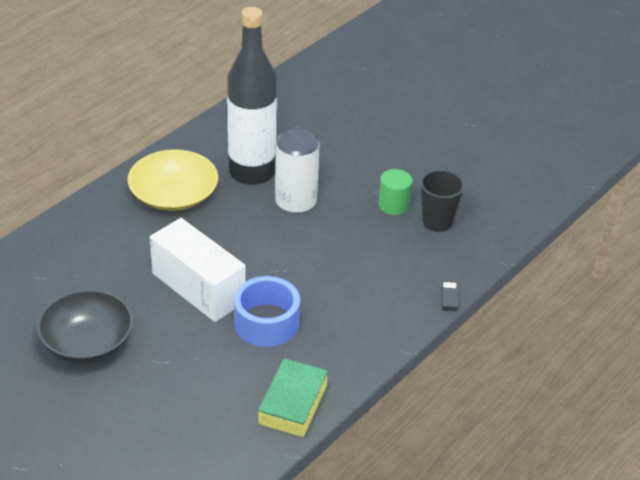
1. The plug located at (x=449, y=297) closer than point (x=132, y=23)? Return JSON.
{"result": true}
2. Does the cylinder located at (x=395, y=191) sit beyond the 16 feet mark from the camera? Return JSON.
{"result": false}
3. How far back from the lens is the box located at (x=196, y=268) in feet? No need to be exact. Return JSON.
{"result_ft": 6}
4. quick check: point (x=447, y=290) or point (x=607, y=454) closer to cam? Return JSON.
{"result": "point (x=447, y=290)"}
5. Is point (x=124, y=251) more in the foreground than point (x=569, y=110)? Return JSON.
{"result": true}
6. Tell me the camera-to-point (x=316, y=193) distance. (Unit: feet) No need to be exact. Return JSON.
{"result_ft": 7}
